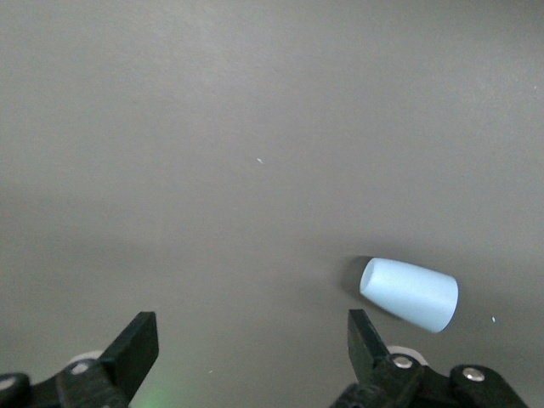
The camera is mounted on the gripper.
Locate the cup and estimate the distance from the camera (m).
(410,294), 0.406 metres
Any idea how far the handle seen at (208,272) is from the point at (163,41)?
handle not found
